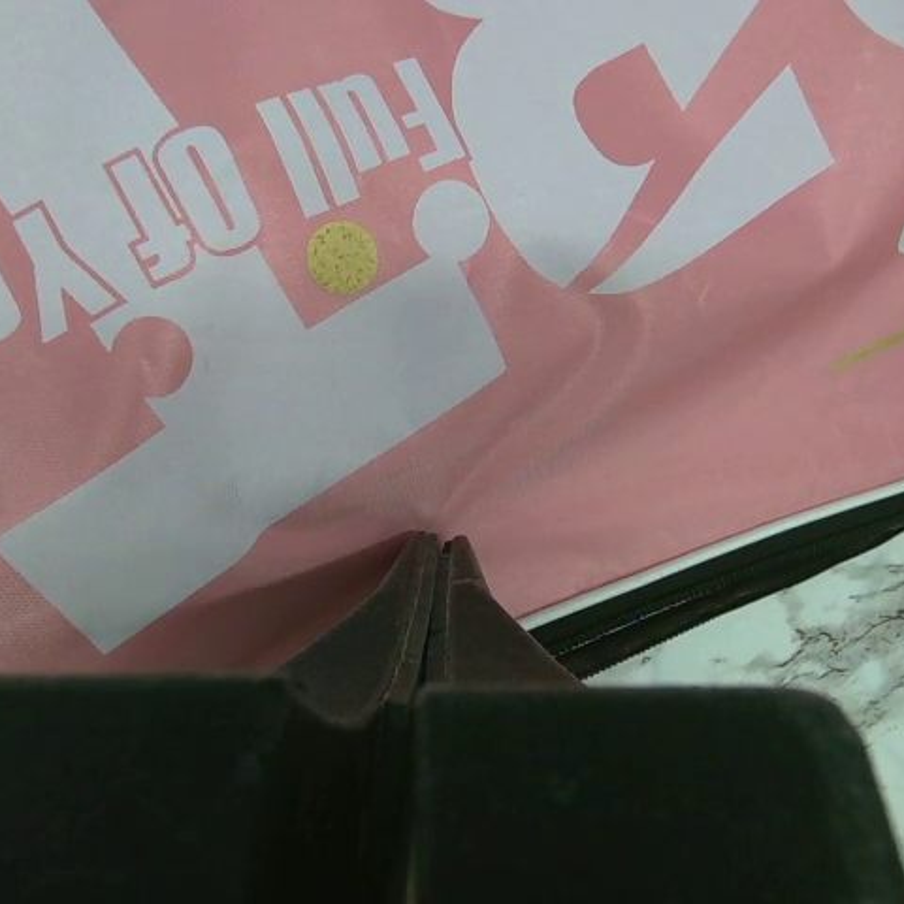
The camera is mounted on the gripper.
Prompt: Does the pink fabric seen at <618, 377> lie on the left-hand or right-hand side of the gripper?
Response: Easy: right.

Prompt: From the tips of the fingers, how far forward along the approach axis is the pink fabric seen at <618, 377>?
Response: That'd be 1.5 inches.

